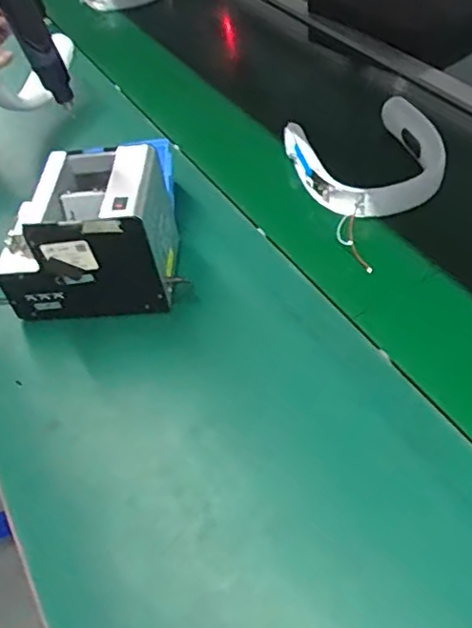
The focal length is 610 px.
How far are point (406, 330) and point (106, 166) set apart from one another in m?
0.404

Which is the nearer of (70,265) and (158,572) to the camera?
(158,572)

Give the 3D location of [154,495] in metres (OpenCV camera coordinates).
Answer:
(-0.074, 0.165, 0.564)

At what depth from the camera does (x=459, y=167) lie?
81.8 cm

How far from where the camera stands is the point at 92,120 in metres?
1.091

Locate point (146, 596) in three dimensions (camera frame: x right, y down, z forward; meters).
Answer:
(-0.073, 0.230, 0.504)

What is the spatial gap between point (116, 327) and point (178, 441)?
0.168 m

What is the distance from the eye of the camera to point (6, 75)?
0.909 m

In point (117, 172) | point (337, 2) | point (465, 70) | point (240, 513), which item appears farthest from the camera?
point (465, 70)

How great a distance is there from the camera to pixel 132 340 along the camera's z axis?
2.287 feet

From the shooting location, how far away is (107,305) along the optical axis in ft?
2.291

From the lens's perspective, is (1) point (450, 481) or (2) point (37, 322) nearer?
(1) point (450, 481)

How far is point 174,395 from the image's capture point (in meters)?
0.658

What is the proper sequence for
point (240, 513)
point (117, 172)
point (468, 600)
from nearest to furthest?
point (468, 600)
point (240, 513)
point (117, 172)

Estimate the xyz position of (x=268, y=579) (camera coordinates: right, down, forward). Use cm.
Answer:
(2.7, 21.9, 50.8)

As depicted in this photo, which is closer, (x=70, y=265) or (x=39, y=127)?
(x=70, y=265)

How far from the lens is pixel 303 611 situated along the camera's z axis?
19.24 inches

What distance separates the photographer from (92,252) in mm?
638

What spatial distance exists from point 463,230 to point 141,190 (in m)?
0.426

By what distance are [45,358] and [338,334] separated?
32.8 centimetres

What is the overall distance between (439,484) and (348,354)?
0.168 m

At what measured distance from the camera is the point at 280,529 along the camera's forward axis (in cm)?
53.9

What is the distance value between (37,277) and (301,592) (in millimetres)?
414
